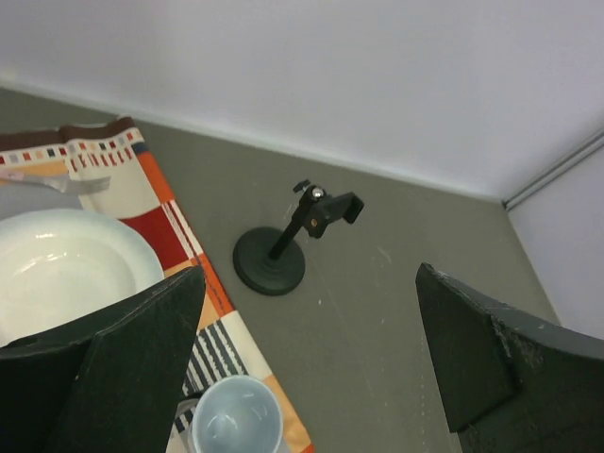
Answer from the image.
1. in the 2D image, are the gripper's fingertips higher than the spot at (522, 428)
yes
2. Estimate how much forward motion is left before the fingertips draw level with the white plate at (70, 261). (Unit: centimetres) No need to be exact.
16
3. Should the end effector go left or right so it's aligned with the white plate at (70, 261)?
left
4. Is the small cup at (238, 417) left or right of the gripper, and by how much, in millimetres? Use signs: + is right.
-74
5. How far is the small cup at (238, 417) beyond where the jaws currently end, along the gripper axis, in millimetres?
14
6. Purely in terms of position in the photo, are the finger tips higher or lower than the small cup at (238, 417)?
higher
